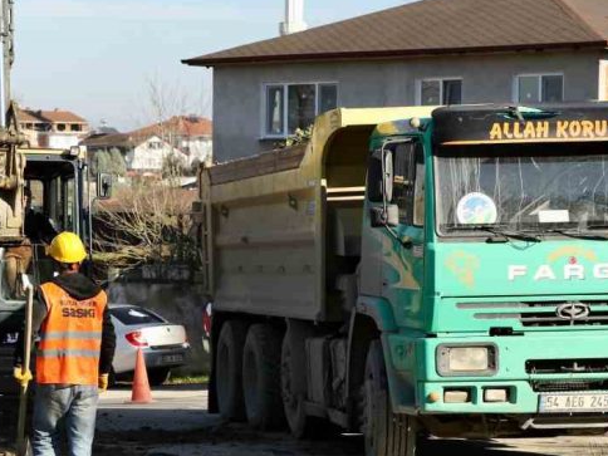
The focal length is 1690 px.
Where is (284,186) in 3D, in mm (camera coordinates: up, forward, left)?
(390, 15967, 185)

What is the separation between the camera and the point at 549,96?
3953 centimetres

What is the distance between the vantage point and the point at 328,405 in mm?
15030

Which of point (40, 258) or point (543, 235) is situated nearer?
point (543, 235)

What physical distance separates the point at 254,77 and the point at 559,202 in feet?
103

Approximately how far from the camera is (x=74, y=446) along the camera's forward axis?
10629mm

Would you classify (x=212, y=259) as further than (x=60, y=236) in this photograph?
Yes

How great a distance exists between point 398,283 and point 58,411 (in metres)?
3.25

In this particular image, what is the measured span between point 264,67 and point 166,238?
8.22 metres

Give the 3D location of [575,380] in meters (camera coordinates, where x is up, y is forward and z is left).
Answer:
(-1.11, 12.44, -1.98)

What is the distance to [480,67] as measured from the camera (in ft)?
132

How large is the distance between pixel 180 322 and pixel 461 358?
2208 cm

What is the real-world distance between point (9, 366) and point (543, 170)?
6847mm

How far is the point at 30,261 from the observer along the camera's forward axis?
18214mm

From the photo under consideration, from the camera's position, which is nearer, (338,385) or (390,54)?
(338,385)

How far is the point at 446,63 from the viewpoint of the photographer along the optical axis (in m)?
40.7

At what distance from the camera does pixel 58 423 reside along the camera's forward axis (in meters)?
10.8

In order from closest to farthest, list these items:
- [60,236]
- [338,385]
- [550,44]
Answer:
[60,236]
[338,385]
[550,44]

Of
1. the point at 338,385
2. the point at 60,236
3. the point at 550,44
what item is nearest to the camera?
the point at 60,236

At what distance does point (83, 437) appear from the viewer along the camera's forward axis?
420 inches

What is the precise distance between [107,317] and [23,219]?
6095mm

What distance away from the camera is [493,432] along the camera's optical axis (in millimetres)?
12872

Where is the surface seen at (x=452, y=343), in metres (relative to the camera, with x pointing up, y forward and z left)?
(-0.83, 12.24, -1.07)
